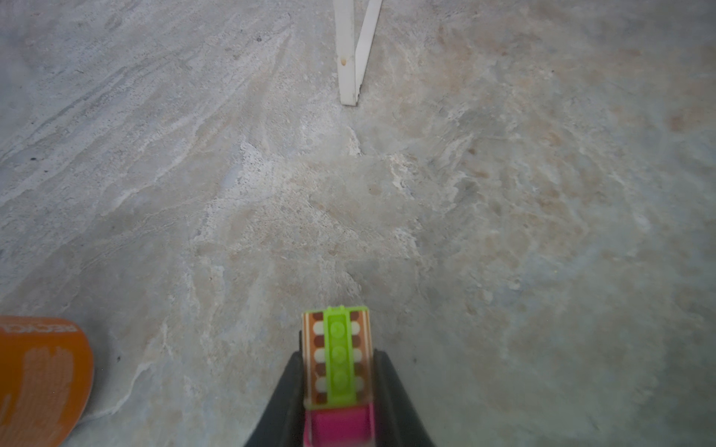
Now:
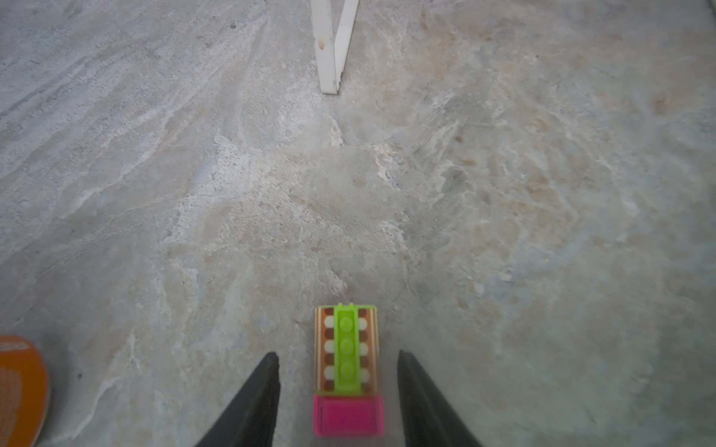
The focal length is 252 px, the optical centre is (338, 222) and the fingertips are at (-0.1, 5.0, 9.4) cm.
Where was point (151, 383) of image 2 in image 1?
[181, 368]
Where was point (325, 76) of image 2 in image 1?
[345, 89]
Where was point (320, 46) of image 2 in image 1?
[342, 62]
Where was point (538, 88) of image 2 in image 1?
[552, 103]
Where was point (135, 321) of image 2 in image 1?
[167, 311]
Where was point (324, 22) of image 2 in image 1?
[344, 35]
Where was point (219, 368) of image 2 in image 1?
[242, 358]
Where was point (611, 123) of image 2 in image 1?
[625, 139]
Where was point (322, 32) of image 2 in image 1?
[345, 50]
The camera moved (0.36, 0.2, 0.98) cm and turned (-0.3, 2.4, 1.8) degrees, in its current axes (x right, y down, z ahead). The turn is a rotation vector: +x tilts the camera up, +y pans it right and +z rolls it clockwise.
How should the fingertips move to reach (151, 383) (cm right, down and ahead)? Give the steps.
Same point in image 1: (181, 368)
Lens distortion: small
Without the rotation = (181, 368) rotated by (0.3, -2.4, -1.8) degrees = (171, 375)
Disparity in x = 171 - 151 = 20 px
Pixels from centre = 171 - 338 = -167 px
Depth = (focal length * move right - pixels from centre * move ahead) / disparity = (252 * 0.36 - (-167) * 0.98) / 20 = (90.72 - (-163.66)) / 20 = 254.38 / 20 = 12.7 cm
Right of the camera: about -9.4 cm
Down from the camera: about 7.6 cm
Offset = (right, down, depth) - fingertips = (-9.4, 7.6, 12.7) - (-0.1, 5.0, 9.4) = (-9.3, 2.6, 3.3) cm
Between the fingers? no
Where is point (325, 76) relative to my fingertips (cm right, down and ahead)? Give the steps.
Same point in image 1: (345, 89)
Lens distortion: small, but non-square pixels can throw off triangulation
Depth: about 16.7 cm
Right of the camera: about -0.9 cm
Down from the camera: about -9.1 cm
Offset = (right, down, depth) - fingertips = (-0.9, -9.1, 16.7) - (-0.1, 5.0, 9.4) = (-0.8, -14.1, 7.3) cm
Between the fingers? no
